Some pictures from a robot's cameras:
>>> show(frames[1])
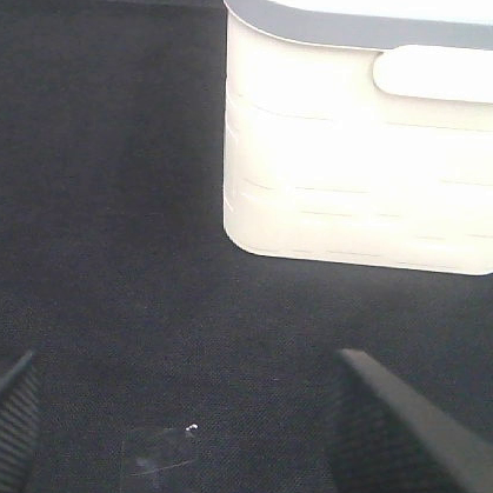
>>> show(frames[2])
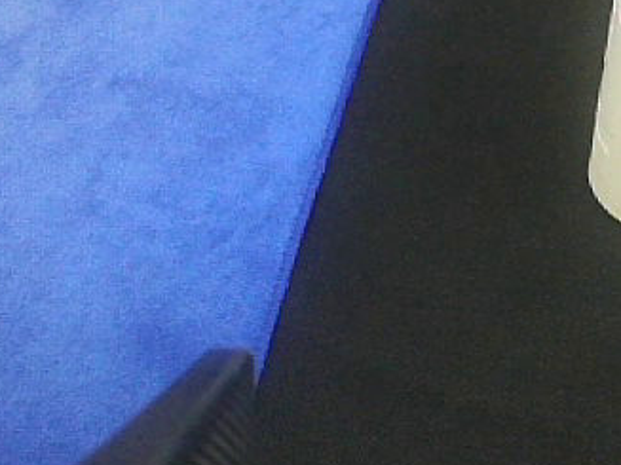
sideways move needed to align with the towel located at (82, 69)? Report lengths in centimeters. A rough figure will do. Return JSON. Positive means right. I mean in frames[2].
{"right_cm": -17}

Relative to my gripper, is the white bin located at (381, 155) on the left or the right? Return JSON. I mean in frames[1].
{"result": "right"}

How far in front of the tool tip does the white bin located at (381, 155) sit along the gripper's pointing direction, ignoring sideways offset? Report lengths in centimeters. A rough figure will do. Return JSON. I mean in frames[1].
{"result_cm": 23}

